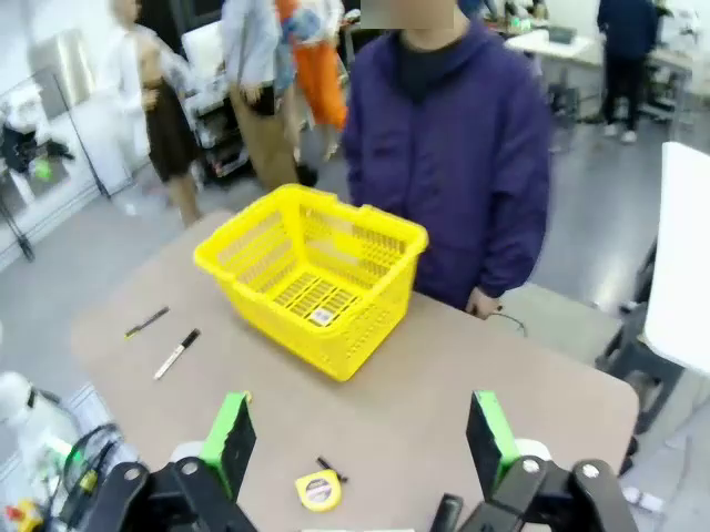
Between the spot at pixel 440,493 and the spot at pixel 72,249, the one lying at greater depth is the spot at pixel 72,249.
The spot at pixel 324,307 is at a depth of 78.5 centimeters.
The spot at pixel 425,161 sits 63.0 centimeters from the camera.
